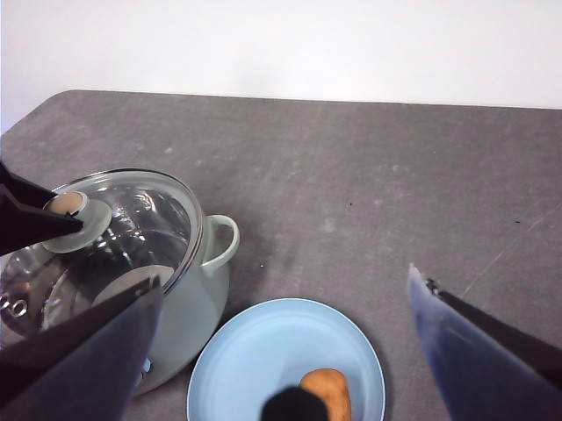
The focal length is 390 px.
### If the wrist rolled 180 degrees so the camera is upside down, would the lidded steamer at (198, 308) show up to the right or left of the potato at (327, 392)?
right

### If the lidded steamer at (198, 308) were moved to the other side of the potato at (327, 392), which way would it travel in the picture, right or left?
right

